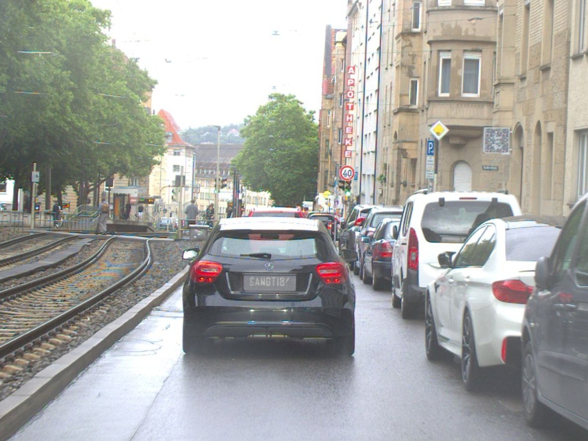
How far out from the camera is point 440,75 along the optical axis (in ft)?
244

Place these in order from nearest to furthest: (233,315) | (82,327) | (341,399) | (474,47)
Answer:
(341,399)
(233,315)
(82,327)
(474,47)

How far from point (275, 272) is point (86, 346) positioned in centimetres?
225

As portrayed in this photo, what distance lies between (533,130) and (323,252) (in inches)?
1201

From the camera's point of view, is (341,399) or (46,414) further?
(341,399)

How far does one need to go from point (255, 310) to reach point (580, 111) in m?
22.9

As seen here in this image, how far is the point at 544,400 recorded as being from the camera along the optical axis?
1195cm

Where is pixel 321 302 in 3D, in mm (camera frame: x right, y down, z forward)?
(267, 788, 16514)

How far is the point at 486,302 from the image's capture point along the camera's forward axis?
14.0 m

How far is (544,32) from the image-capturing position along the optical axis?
148ft

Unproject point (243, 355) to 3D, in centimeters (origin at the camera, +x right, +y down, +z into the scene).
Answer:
(-51, 135, 1708)

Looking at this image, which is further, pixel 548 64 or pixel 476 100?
pixel 476 100

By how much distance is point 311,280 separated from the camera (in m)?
16.3

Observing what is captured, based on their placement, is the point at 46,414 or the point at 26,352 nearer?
the point at 46,414

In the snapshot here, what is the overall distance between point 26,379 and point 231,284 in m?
2.66

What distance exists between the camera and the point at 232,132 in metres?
76.7

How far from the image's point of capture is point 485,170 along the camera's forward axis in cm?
6443

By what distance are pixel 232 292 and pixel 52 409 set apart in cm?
444

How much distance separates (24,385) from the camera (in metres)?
14.2

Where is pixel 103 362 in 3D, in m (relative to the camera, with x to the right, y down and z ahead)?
(-1.80, 1.33, 15.96)

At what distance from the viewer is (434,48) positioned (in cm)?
7582

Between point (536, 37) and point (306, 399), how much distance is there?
33078mm

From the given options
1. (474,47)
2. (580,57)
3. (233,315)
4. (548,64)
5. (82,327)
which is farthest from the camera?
(474,47)
